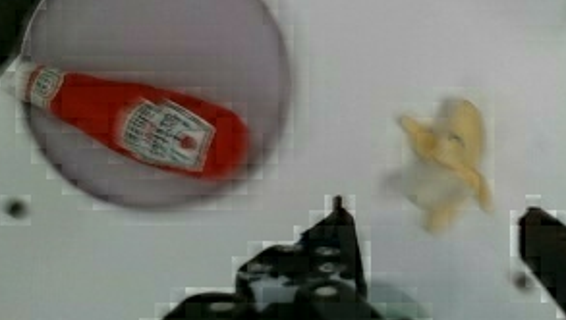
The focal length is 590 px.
What's the camera depth reading for the spot at pixel (113, 45), in m?
Answer:
0.540
The spot at pixel (157, 187) is how far from the camera, in m?
Answer:
0.553
What is the true 3D distance from the spot at pixel (58, 24) to the spot at pixel (223, 14), in m?
Answer:
0.145
